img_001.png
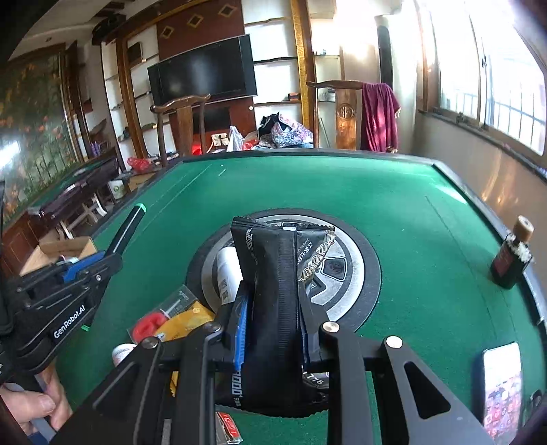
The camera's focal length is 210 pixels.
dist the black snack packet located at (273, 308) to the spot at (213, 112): 238.4 cm
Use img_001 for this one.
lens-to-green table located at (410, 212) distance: 31.0 cm
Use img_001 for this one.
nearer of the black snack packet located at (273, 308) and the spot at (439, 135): The black snack packet located at (273, 308)
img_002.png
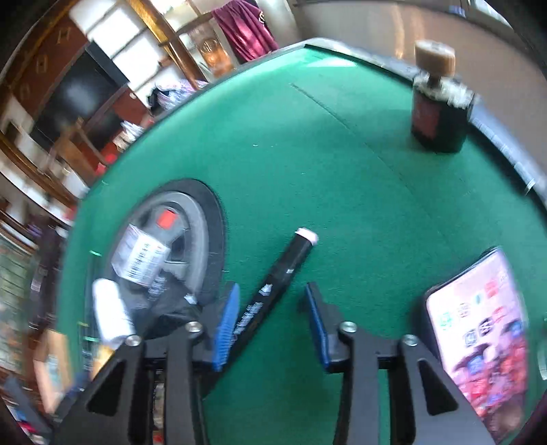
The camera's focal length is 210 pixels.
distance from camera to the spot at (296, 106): 23.8 cm
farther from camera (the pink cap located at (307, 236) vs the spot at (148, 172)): The spot at (148, 172)
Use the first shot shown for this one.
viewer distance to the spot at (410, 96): 124.9 cm
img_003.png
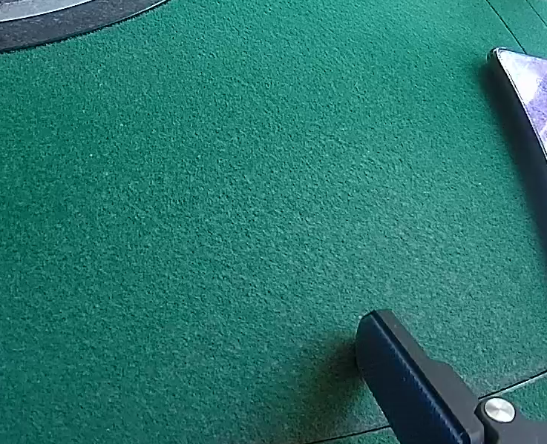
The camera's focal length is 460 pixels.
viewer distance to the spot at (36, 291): 11.0 cm
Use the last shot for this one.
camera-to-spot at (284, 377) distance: 11.6 cm
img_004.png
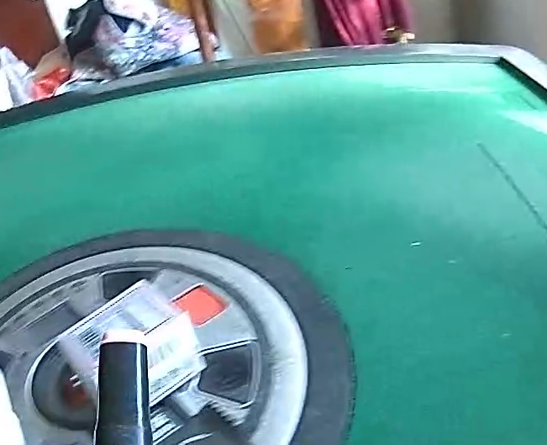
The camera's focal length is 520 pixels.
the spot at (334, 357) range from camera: 22.7 cm
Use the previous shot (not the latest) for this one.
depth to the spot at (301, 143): 15.0 cm
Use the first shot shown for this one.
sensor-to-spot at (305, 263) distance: 13.2 cm
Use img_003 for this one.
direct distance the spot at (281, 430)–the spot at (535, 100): 16.9 cm
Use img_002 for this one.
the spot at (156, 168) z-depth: 30.6 cm
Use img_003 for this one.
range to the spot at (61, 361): 10.4 cm
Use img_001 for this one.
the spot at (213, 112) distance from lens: 196.9 cm
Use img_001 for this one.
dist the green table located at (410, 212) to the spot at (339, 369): 34.7 cm
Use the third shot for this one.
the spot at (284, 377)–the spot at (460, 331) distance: 5.8 cm
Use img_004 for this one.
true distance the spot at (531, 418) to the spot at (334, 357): 9.5 cm
